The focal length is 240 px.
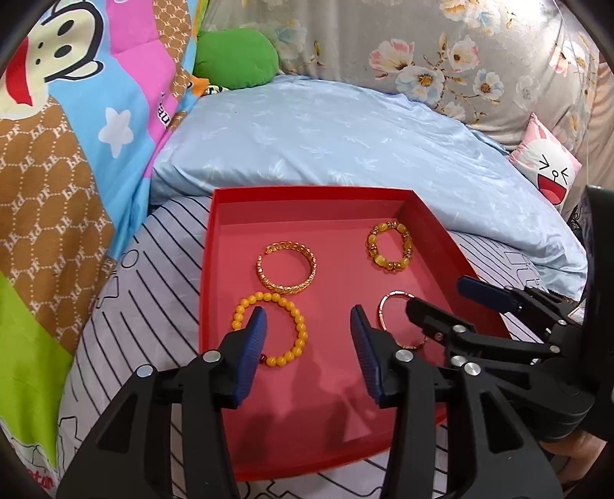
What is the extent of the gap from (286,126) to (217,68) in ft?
1.479

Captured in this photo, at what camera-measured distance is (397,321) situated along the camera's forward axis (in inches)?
7.86

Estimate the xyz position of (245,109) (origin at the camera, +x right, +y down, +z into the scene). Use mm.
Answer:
(-137, -314, 449)

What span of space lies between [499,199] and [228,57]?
34.02 inches

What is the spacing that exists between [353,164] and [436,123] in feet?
2.222

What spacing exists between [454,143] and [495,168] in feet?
0.546

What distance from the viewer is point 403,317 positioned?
8.02 inches

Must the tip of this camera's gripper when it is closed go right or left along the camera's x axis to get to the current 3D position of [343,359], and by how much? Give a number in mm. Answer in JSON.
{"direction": "right", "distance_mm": 29}

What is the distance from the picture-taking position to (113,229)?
20.0cm

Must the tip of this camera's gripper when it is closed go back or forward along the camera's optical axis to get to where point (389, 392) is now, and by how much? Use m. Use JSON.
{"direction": "back", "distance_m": 0.068}

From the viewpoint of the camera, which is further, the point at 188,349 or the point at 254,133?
the point at 254,133

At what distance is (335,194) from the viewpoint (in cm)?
25.6

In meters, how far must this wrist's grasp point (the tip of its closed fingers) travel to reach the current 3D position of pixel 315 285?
0.086

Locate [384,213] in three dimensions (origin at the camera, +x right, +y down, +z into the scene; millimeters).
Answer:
(100, -46, 291)

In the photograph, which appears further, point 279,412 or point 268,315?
point 268,315

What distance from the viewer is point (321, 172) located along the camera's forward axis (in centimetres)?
28.7

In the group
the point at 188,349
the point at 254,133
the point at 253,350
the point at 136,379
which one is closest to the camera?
the point at 136,379

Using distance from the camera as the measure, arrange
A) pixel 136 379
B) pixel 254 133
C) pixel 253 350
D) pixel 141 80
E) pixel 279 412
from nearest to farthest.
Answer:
pixel 136 379 → pixel 253 350 → pixel 279 412 → pixel 141 80 → pixel 254 133

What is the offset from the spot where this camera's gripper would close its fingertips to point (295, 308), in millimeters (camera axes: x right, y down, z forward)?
(-9, 14, 62)

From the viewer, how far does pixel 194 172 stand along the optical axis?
27.4cm

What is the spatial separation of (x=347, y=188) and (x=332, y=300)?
0.124m

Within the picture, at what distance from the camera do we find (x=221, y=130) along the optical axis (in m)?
0.348

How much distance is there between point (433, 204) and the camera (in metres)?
0.295

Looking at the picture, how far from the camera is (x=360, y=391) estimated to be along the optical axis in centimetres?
15.4

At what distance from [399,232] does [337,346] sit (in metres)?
0.173

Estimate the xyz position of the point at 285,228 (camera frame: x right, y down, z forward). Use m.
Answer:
(-0.023, -0.024, 0.259)

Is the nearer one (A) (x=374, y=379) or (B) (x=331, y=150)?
(A) (x=374, y=379)
